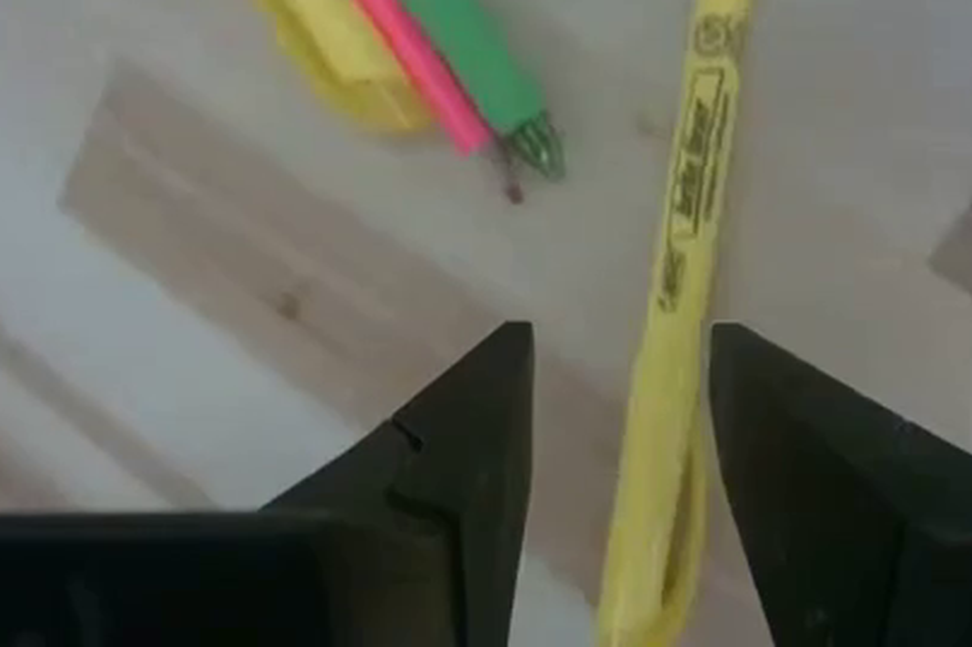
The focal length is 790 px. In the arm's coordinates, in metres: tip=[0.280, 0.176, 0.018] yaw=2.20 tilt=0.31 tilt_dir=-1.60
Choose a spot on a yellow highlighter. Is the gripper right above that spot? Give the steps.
Yellow highlighter: at (703, 143)
Going straight down, the gripper lands at: (647, 296)
Gap right in the picture ≈ 0.008 m
Gap up in the picture ≈ 0.026 m
Picture right, in the arm's axes = (cos(yaw), sin(yaw)) = (cos(2.20), sin(2.20)) = (-0.589, 0.808)
Picture up, in the arm's axes = (-sin(yaw), cos(yaw)) = (-0.808, -0.589)
Move = gap right · picture right + gap up · picture up = 0.008 · (-0.589, 0.808) + 0.026 · (-0.808, -0.589) = (-0.026, -0.009) m
Goal = tip + move = (0.280, 0.176) + (-0.026, -0.009) = (0.254, 0.167) m
Distance to move = √((-0.026)² + (-0.009)²) = 0.028 m
Lined up (within 0.02 m)? 0.028 ≥ 0.02, so no
